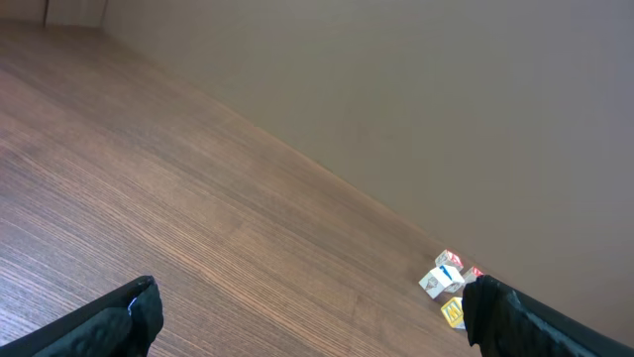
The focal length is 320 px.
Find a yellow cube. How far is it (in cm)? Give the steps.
Position in the image: (452, 308)
Endpoints: (451, 299), (454, 327)
Span in the image = √((454 - 451)² + (327 - 299)²) = 28 px
True span ≈ 3.7 cm
Depth = focal length × true span / span in the image = 320 × 3.7 / 28 = 42.3 cm
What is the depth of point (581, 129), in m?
0.53
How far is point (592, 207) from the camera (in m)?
0.57
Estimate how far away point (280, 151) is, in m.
0.60
